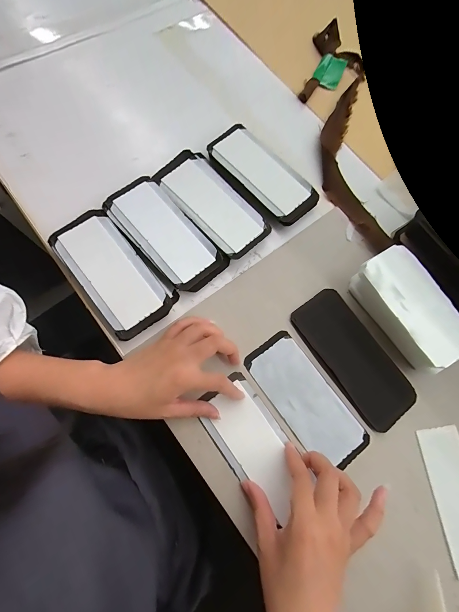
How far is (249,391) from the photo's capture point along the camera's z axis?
34.7cm

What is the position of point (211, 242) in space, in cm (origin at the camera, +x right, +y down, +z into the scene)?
(-2.4, -8.3, 37.9)

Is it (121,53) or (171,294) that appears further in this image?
(121,53)

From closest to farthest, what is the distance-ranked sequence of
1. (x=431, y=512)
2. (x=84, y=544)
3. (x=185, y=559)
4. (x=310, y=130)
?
(x=84, y=544) → (x=431, y=512) → (x=185, y=559) → (x=310, y=130)

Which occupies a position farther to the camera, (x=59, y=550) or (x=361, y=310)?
(x=361, y=310)

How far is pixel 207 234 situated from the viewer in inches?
15.10

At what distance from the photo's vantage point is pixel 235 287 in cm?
38.7

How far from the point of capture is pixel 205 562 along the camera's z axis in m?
0.409

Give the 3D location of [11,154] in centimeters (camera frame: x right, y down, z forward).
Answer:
(-29.5, -20.6, 39.8)

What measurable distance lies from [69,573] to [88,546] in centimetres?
1.6

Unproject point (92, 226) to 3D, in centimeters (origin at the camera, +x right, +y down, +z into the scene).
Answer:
(-17.4, -10.1, 37.1)

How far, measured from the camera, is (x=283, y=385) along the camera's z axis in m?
0.348

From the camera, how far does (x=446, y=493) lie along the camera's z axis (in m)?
0.327

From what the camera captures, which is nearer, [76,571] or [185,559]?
[76,571]

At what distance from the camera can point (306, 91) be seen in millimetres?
463

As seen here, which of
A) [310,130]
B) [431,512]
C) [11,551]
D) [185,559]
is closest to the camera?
[11,551]

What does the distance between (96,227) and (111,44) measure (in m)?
0.329

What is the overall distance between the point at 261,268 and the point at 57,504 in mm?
311

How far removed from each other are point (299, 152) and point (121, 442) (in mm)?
471

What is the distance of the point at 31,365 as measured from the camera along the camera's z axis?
30.0cm

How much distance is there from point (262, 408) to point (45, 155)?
1.487ft

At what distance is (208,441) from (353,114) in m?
0.541

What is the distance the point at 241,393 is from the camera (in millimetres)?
334
